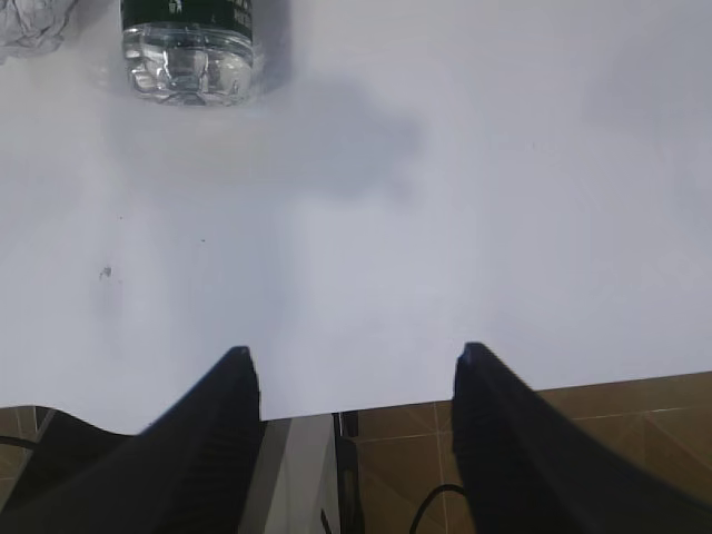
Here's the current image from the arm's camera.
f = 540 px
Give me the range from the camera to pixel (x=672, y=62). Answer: Around 11.8 inches
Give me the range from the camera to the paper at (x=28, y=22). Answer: Around 10.4 inches
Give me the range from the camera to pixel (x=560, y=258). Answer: Around 12.3 inches
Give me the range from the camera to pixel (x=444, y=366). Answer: Around 12.5 inches
